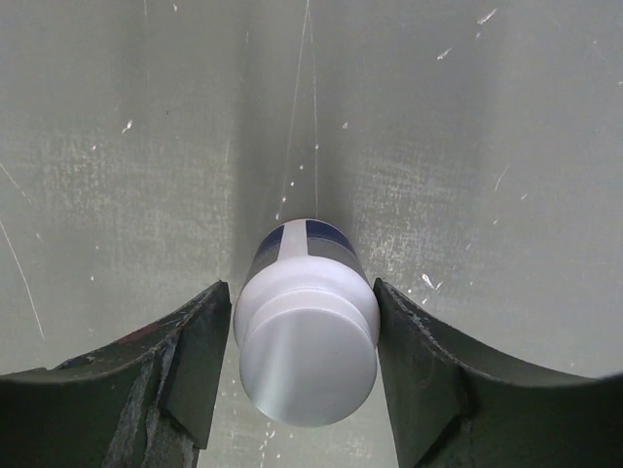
Operator: Quick one: the small white capped plastic bottle at (307, 336) nearer the lens than point (225, 400)? Return a boolean.
Robot: true
Operator: Work out how far point (563, 138) is from the camera's viewpoint. Report lengths in cm.
Robot: Approximately 17.8 cm.
Operator: For this image, determine the depth of point (91, 31). Report lengths in cm.
Robot: Roughly 16.2 cm from the viewpoint.
Operator: In terms of distance to the camera, which is greater: point (82, 266) or point (335, 405)?
Robot: Point (82, 266), by depth.
Operator: Measure the straight-line distance from the small white capped plastic bottle at (307, 336) to point (563, 138). Report lengths in cm.
Robot: Around 15.9 cm, point to point.
Operator: how far point (42, 244) from point (225, 400)
Report lengths in cm.
Robot: It's about 12.3 cm.
